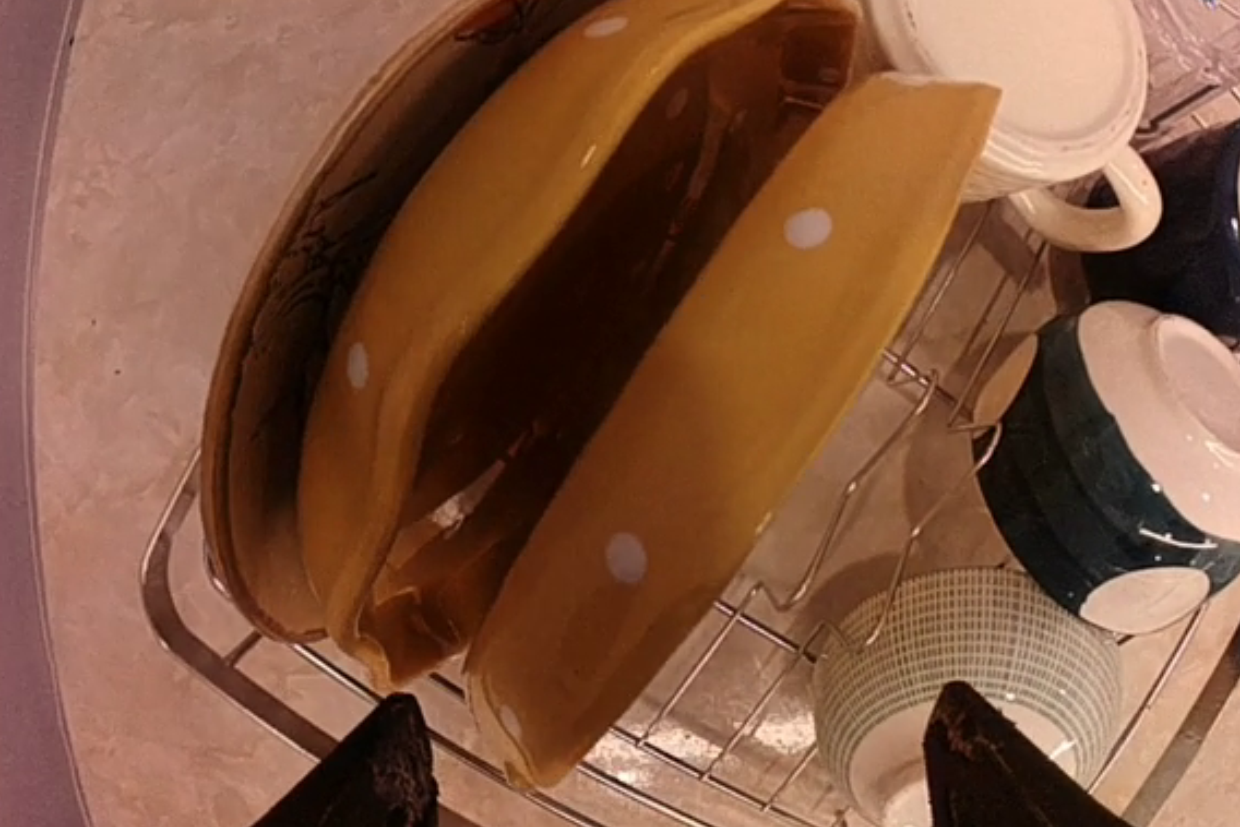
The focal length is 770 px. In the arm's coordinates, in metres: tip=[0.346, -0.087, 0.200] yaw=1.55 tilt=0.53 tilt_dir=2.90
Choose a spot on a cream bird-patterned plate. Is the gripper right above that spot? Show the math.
Cream bird-patterned plate: pixel (273, 348)
Spot straight below the gripper: (610, 515)
Gap right in the image ≈ -0.052 m
Gap up in the image ≈ 0.052 m
Image right, in the arm's axes = (cos(yaw), sin(yaw)) = (cos(1.55), sin(1.55)) = (0.021, 1.000)
Image up, in the arm's axes = (-sin(yaw), cos(yaw)) = (-1.000, 0.021)
Move = gap right × image right + gap up × image up = -0.052 × (0.021, 1.000) + 0.052 × (-1.000, 0.021) = (-0.053, -0.051) m
New position = tip + move = (0.346, -0.087) + (-0.053, -0.051) = (0.293, -0.138) m
Length of the move = √((-0.053)² + (-0.051)²) = 0.074 m
Lined up (within 0.02 m)? 0.074 ≥ 0.02, so no
